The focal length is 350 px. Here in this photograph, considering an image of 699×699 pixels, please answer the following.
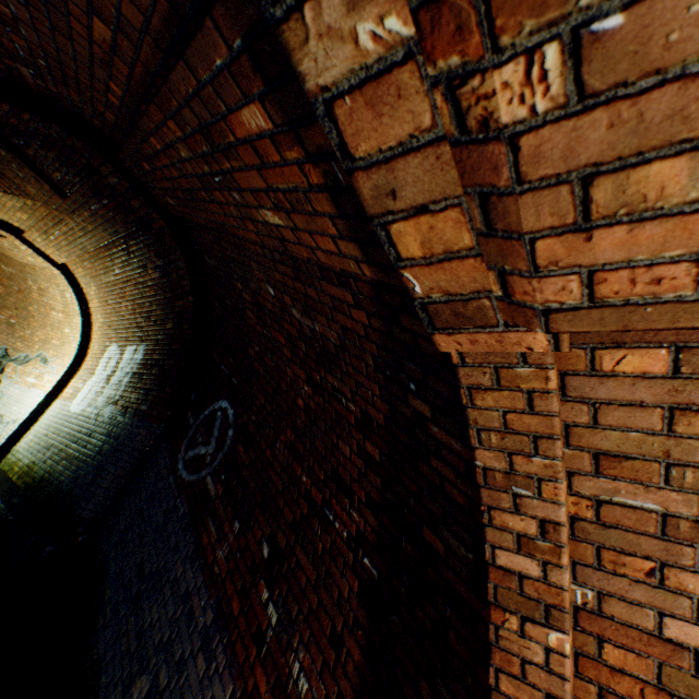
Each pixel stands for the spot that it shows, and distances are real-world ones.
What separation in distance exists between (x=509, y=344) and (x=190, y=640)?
11.1 feet

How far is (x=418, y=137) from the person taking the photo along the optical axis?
60 cm

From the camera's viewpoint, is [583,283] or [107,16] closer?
[583,283]

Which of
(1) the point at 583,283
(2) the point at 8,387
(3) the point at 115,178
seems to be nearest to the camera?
(1) the point at 583,283

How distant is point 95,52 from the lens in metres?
1.82

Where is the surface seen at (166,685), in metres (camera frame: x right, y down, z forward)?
(-1.38, 2.53, 2.63)

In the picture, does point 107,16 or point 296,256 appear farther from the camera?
point 296,256

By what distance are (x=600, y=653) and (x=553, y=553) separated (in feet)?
1.41

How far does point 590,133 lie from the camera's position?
470mm

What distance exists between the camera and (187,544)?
3.38 meters

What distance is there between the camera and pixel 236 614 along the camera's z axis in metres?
2.69

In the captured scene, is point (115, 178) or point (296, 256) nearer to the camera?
point (296, 256)

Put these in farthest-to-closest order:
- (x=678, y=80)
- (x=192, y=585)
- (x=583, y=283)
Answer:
(x=192, y=585) → (x=583, y=283) → (x=678, y=80)

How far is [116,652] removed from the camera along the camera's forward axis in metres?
3.03

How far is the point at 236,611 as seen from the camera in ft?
8.87

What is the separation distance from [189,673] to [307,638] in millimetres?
1084

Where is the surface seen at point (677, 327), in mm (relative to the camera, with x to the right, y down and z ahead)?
(612, -42, 651)

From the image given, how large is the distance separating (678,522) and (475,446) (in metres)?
0.57

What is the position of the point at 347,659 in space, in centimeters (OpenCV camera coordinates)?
(-1, 185, 209)

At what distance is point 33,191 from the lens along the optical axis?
594 centimetres

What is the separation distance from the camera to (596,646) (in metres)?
1.23

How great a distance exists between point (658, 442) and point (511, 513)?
1.67 feet

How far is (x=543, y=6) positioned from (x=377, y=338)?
1.42 metres
